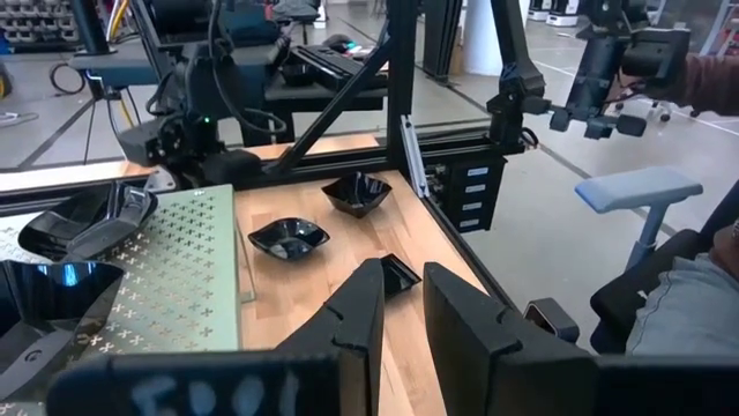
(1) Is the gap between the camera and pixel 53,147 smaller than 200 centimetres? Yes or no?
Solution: no
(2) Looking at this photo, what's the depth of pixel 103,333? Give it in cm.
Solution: 22.8 centimetres
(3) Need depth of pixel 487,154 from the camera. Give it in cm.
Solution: 75.2 centimetres
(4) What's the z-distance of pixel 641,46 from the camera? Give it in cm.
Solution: 48.5 centimetres
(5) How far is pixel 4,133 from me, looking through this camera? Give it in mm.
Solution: 2855 millimetres
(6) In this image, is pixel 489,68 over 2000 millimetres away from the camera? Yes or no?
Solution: yes
